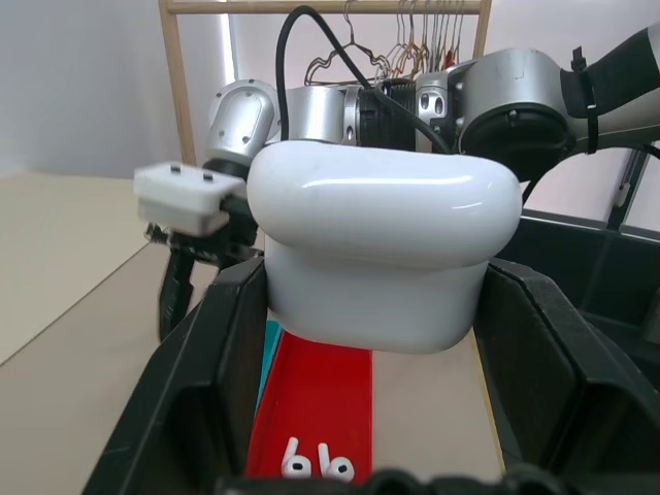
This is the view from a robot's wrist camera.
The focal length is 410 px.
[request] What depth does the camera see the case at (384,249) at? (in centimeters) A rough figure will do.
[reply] roughly 8 centimeters
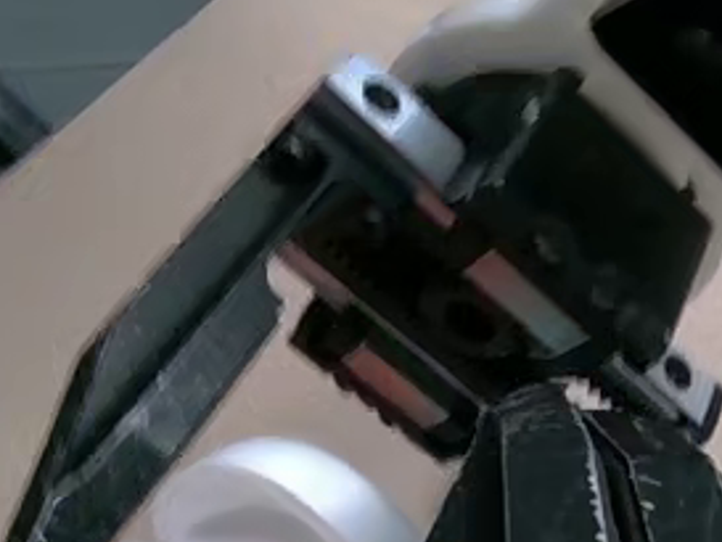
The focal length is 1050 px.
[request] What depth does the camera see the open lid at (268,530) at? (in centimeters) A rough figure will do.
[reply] roughly 11 centimeters
